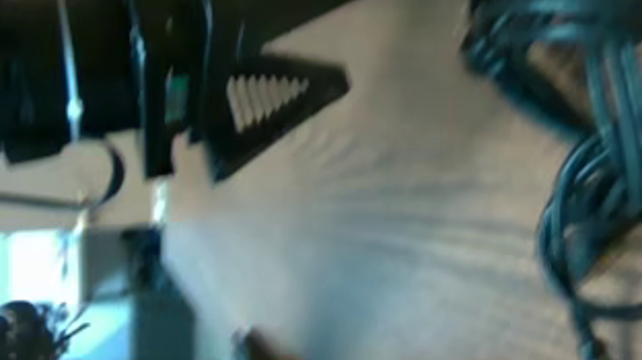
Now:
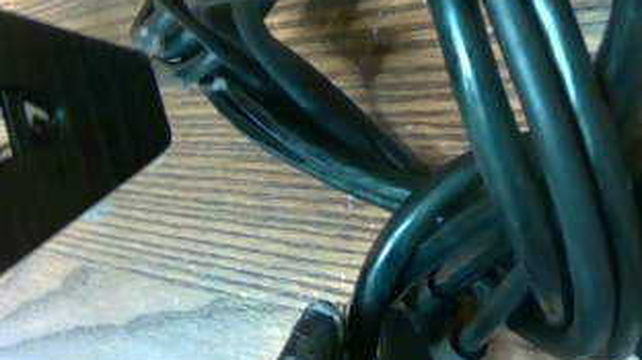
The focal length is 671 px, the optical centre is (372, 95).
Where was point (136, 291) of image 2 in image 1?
[423, 169]
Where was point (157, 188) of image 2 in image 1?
[447, 111]
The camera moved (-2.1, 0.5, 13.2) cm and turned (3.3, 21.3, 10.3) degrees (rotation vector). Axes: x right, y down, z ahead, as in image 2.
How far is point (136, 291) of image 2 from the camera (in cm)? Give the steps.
Same point in image 1: (423, 169)
Lens distortion: small
Corrected for the turn = (423, 169) rotated by (-3.3, -21.3, -10.3) degrees = (185, 225)
Parallax in y = 225 - 291 = -66 px
Pixels from centre = 225 - 95 = 130 px
Depth = (focal length * move down - pixels from centre * move ahead) / parallax = (671 * 0.5 - 130 * 13.2) / (-66) = (335.5 - 1716) / (-66) = -1380.5 / (-66) = 20.9 cm
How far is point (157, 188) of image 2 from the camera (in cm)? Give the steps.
Same point in image 1: (447, 111)
Lens distortion: small
Corrected for the turn = (447, 111) rotated by (-3.3, -21.3, -10.3) degrees = (200, 160)
Parallax in x = 200 - 157 = 43 px
Pixels from centre = 200 - 372 = -172 px
Depth = (focal length * move right - pixels from centre * move ahead) / parallax = (671 * (-2.1) - (-172) * 13.2) / 43 = (-1409.1 - (-2270.4)) / 43 = 861.3 / 43 = 20.0 cm
